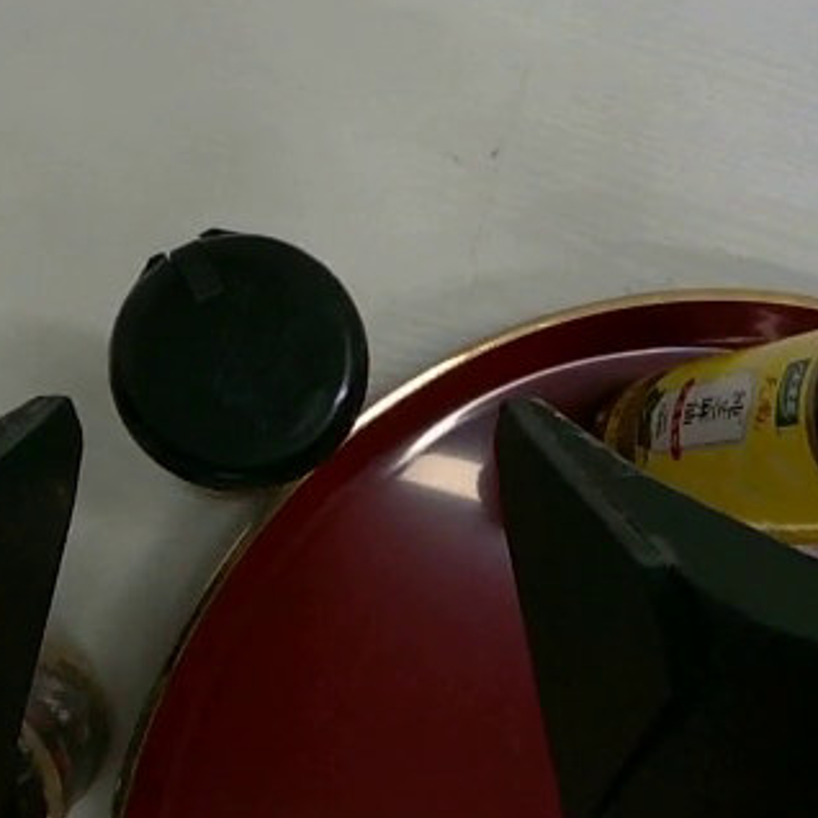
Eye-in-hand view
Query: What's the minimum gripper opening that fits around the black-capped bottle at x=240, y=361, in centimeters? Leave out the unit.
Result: 4.1
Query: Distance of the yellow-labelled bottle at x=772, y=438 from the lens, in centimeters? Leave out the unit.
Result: 17.3
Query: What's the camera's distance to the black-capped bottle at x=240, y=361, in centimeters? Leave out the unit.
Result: 15.6
